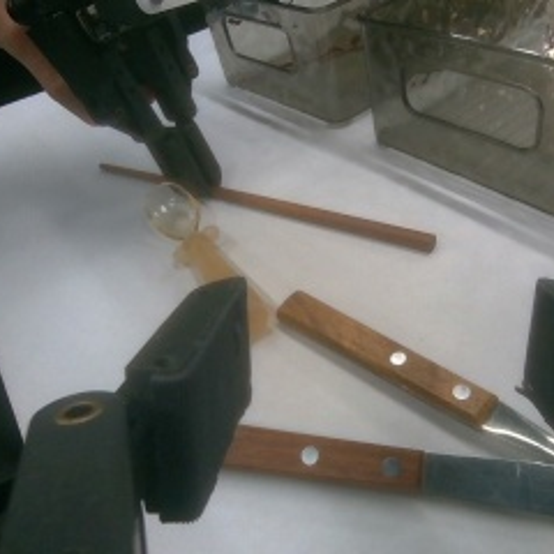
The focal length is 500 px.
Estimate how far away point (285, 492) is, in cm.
16.9
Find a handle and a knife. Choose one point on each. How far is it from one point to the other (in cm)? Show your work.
Handle: pixel (395, 363), depth: about 18.7 cm
Knife: pixel (508, 485), depth: about 15.1 cm
Difference in the image plane: about 4.4 cm
Depth difference = 18.7 - 15.1 = 3.6 cm
Straight-line distance = sqrt(difference in the image plane^2 + depth difference^2) = sqrt(4.4^2 + 3.6^2) = 5.7 cm
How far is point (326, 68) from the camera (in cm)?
31.4
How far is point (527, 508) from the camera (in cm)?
14.8
